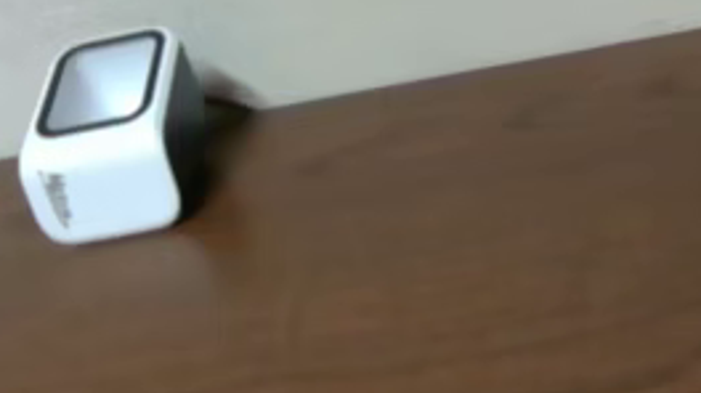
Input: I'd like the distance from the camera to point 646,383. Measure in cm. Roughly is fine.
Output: Roughly 31 centimetres.
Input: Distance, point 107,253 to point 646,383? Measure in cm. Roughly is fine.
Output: ~32 centimetres
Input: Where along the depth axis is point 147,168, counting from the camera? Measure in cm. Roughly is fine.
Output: I'd say 50 centimetres.
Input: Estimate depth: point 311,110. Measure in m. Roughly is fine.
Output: Close to 0.62 metres.
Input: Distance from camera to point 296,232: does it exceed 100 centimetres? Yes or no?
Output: no
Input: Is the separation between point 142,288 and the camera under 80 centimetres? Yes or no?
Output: yes
